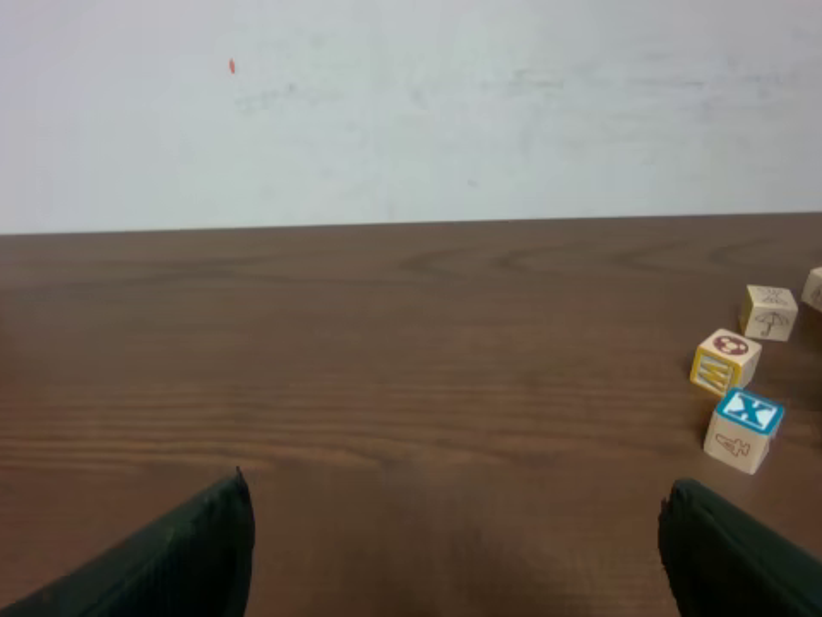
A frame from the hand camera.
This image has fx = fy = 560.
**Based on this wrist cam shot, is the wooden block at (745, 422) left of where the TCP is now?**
No.

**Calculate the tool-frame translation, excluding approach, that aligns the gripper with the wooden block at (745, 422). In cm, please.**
Move the gripper 15.3 centimetres right and 11.1 centimetres down.

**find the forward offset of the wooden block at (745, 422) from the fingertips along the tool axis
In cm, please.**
16.8 centimetres ahead.

